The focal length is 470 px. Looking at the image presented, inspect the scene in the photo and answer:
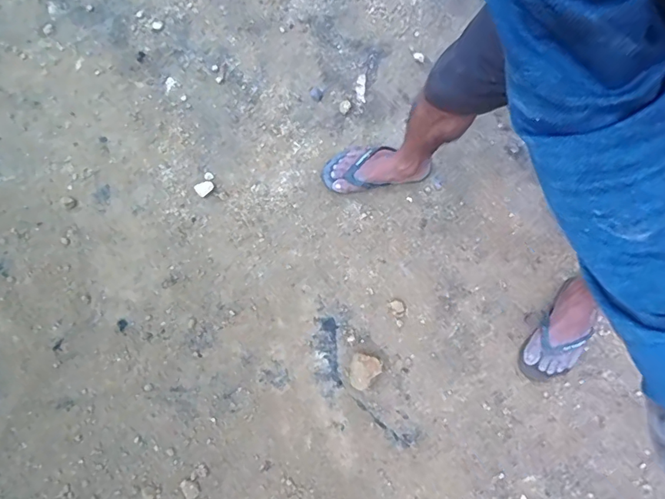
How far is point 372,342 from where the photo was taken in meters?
1.080

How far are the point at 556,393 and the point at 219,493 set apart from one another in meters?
0.774

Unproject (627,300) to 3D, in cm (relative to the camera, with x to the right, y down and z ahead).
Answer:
(20.9, 3.7, 33.3)

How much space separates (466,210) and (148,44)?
3.073 ft

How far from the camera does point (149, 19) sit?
1.259 m

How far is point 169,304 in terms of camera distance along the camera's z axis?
1.109 metres

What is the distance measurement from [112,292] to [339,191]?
59.0cm

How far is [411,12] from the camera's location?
1246 mm

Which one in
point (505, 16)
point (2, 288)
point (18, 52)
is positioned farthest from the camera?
point (18, 52)

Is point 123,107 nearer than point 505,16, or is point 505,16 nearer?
point 505,16

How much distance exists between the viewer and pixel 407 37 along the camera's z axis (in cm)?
123.5

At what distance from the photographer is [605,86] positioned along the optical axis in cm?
31.0

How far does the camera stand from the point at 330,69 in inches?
48.07

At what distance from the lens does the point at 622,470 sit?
1.000 m

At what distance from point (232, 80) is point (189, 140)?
19.8 centimetres

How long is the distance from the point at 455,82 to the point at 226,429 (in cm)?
85.7

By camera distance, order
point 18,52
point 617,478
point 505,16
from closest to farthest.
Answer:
point 505,16
point 617,478
point 18,52

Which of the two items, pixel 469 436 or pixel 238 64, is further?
pixel 238 64

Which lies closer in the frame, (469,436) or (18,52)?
(469,436)

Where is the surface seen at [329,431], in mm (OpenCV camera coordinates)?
(-6, 407, 1052)

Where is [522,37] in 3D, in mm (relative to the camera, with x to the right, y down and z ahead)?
(126, -141, 312)

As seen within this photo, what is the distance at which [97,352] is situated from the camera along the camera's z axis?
108.2 cm

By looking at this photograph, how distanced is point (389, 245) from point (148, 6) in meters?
0.914
